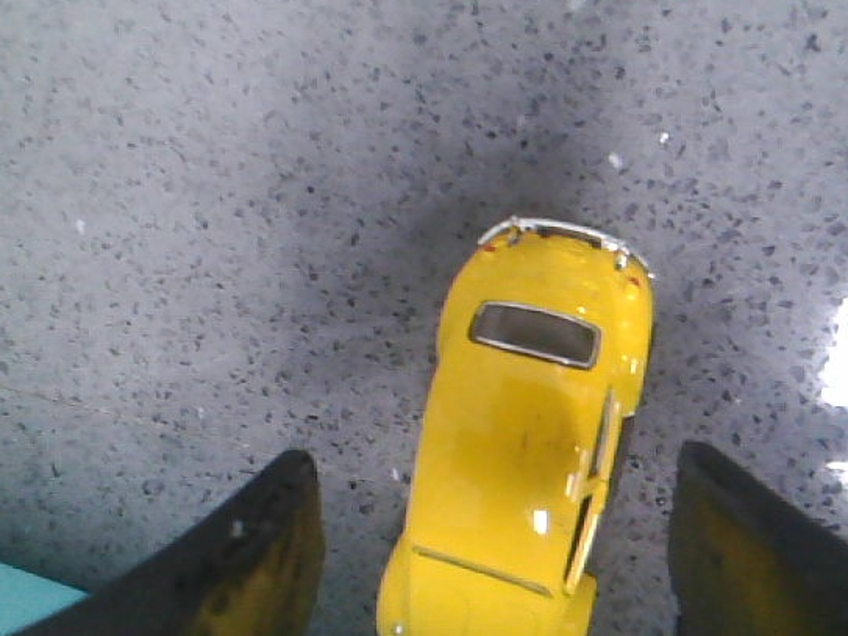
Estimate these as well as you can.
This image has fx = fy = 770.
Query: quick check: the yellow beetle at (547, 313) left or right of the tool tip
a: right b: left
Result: a
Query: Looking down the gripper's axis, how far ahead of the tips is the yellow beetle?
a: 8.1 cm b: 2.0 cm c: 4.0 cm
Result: c
